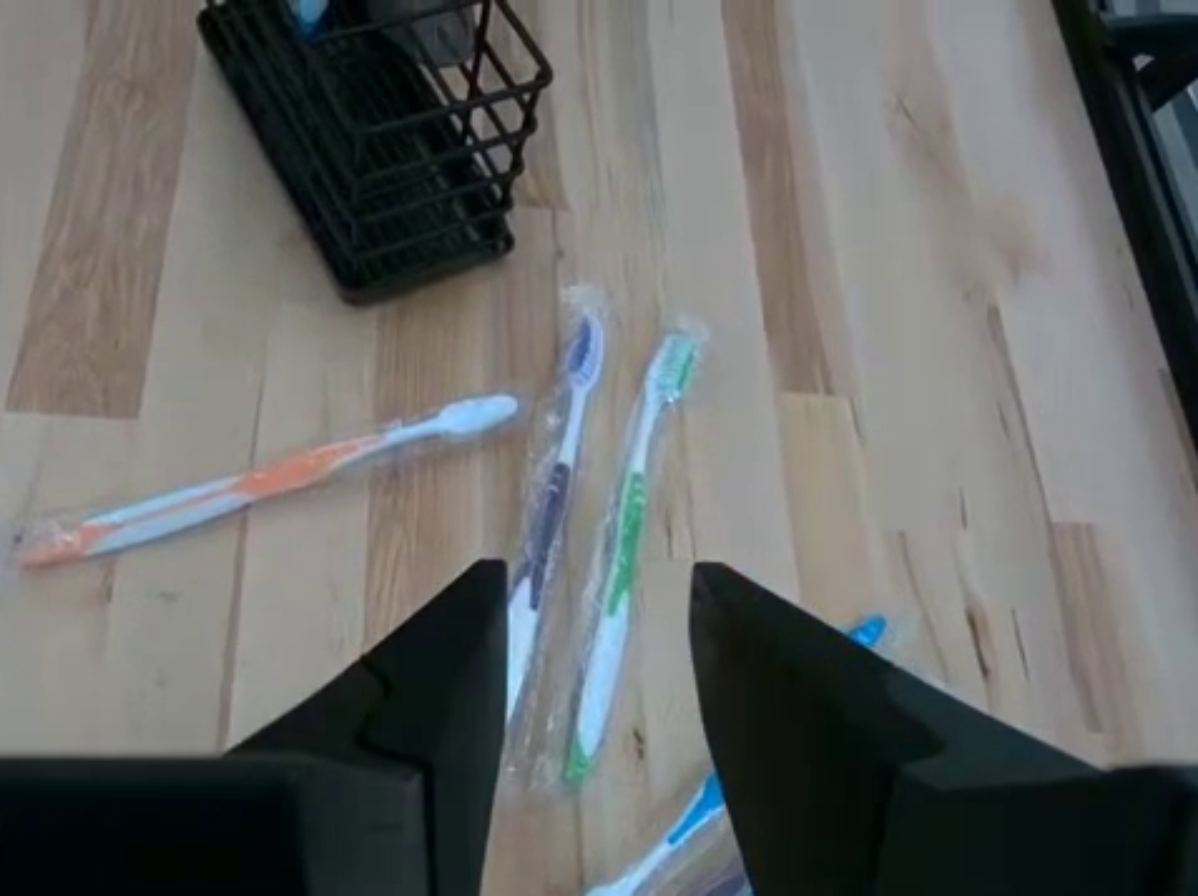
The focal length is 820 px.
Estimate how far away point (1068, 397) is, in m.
0.398
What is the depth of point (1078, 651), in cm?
35.0
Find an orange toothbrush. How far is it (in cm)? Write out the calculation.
Pixel: (259, 490)
Endpoints: (18, 561), (519, 403)
Size in pixels = √((519 - 18)² + (561 - 403)²) = 525 px
Real size ≈ 18.7 cm
Distance from the camera = focal length × real size / size in pixels = 820 × 18.7 / 525 = 29.2 cm
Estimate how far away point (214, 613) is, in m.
0.286
